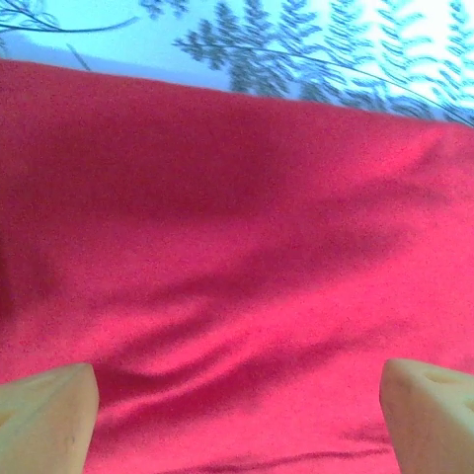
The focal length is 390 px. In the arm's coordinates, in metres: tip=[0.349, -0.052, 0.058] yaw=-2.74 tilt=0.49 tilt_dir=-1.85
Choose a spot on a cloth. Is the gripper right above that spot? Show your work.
Cloth: at (235, 252)
Going straight down, the gripper lands at: (204, 335)
Gap right in the image ≈ 0.012 m
Gap up in the image ≈ 0.028 m
Image right, in the arm's axes = (cos(yaw), sin(yaw)) = (cos(-2.74), sin(-2.74)) = (-0.920, -0.391)
Image up, in the arm's axes = (-sin(yaw), cos(yaw)) = (0.391, -0.920)
Move = gap right × image right + gap up × image up = 0.012 × (-0.920, -0.391) + 0.028 × (0.391, -0.920) = (0.000, -0.030) m
Goal = tip + move = (0.349, -0.052) + (0.000, -0.030) = (0.349, -0.082) m
Distance to move = √(0.000² + (-0.030)²) = 0.030 m
Lined up (within 0.02 m)? 0.030 ≥ 0.02, so no
